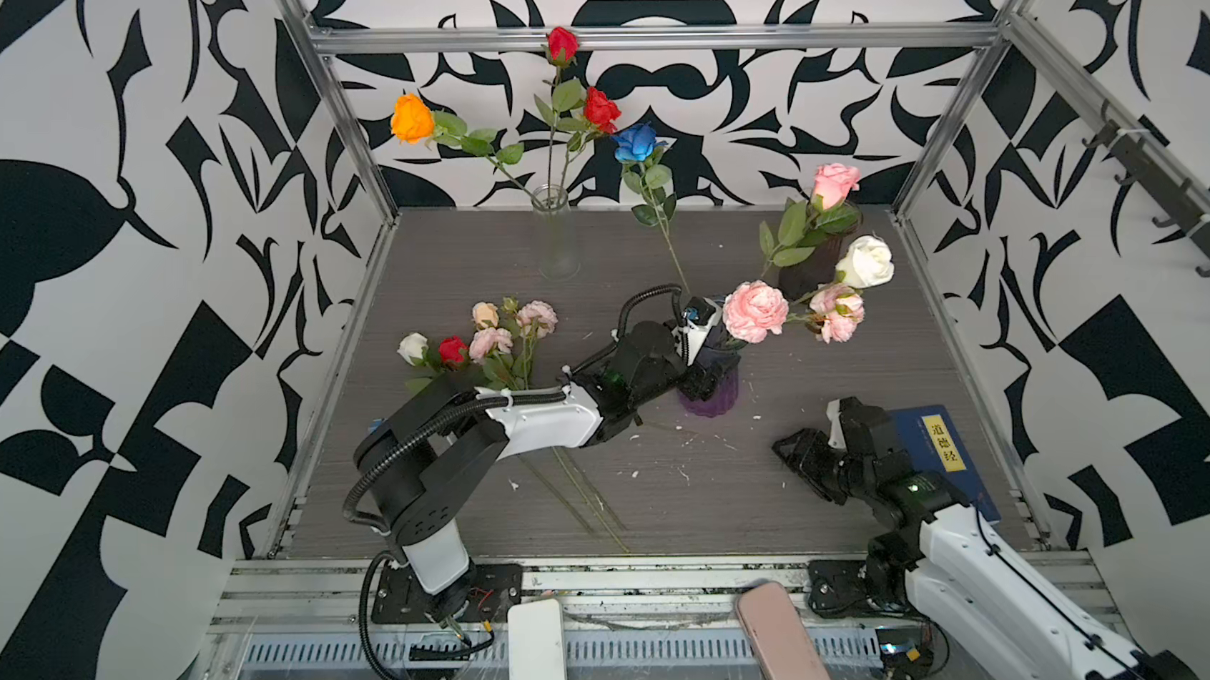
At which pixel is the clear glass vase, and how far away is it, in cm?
(558, 247), 111.2 cm
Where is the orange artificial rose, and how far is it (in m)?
(415, 120), 0.774 m
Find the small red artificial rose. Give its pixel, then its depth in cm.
(563, 44), 90.5 cm
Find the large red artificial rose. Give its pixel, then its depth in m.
(601, 114), 0.938 m
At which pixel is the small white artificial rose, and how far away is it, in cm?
(414, 347), 96.7 cm
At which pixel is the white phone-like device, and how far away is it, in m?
(536, 650), 0.665 m
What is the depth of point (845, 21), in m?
0.959
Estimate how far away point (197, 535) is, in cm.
71.3
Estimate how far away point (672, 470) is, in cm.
86.8
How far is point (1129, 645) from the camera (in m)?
0.447
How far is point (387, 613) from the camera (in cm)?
73.7
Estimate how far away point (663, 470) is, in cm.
87.0
